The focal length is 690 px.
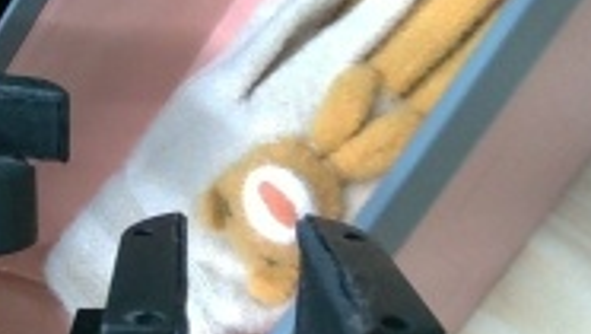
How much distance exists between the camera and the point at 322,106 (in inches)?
8.80

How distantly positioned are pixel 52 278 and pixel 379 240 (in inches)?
5.97

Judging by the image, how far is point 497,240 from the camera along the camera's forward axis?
0.196m

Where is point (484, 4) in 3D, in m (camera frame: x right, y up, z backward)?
(0.056, 0.049, -0.226)

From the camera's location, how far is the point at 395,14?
9.15 inches

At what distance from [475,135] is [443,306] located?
0.063 metres

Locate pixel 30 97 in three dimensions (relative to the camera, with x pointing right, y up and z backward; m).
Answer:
(-0.075, 0.020, -0.188)

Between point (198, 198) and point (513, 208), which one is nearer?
point (513, 208)

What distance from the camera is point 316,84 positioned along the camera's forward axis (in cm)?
23.0

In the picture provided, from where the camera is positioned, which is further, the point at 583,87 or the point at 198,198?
the point at 198,198

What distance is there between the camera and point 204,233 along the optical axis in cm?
22.0

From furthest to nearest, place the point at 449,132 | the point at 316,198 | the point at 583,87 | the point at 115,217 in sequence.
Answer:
the point at 115,217 → the point at 316,198 → the point at 583,87 → the point at 449,132

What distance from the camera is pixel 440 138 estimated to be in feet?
0.467

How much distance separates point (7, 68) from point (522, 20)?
0.660ft

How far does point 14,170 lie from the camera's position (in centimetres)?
15.2

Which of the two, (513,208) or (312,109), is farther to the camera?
(312,109)

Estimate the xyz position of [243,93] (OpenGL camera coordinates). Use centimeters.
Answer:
(-1.8, 2.5, -23.7)

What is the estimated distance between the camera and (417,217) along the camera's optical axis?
0.149 meters

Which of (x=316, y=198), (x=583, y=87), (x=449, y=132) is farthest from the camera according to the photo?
(x=316, y=198)

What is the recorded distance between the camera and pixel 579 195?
0.702ft

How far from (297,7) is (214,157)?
0.058 metres

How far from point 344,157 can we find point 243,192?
33 millimetres

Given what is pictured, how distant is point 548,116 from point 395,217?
0.055 metres
